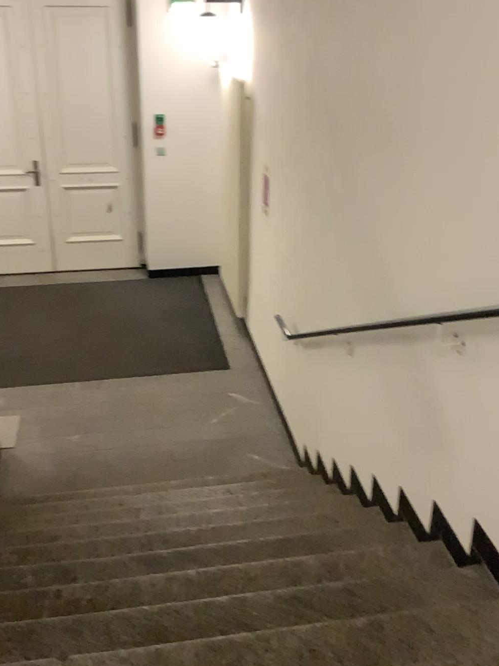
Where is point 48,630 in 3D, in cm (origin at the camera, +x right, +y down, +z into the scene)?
(-55, 81, 223)

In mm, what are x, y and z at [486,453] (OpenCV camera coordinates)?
(740, 375, 2531)

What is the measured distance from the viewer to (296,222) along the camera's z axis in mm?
4224

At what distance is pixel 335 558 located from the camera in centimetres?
284

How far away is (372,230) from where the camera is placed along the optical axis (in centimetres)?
340

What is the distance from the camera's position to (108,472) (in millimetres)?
4756

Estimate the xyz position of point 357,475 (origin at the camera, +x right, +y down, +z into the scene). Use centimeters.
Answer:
(50, 66, 378)

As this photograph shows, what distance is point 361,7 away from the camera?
326 cm

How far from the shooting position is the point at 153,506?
3899mm

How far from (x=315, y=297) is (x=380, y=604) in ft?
7.07

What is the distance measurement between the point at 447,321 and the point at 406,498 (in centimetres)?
86

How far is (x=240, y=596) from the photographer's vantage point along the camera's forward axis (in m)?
2.46

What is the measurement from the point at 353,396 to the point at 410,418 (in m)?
0.69

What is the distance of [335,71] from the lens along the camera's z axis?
3.84 metres

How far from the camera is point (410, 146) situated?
9.66 ft
